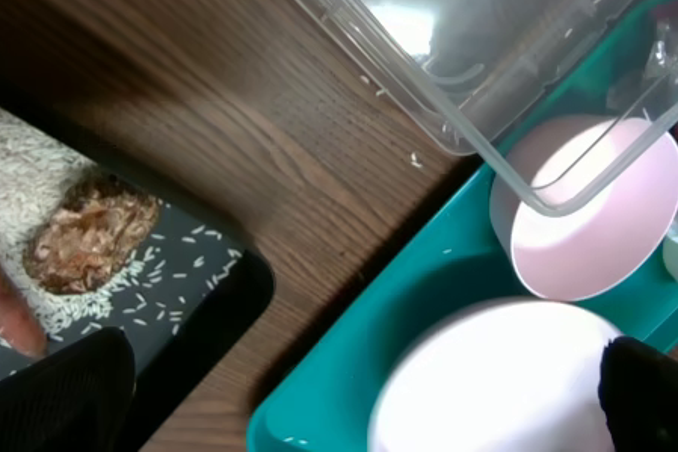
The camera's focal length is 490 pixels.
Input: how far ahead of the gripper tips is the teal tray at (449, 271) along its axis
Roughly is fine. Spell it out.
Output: One hundred ninety-eight millimetres.
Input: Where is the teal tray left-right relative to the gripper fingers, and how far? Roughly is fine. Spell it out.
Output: Right fifty-four millimetres.
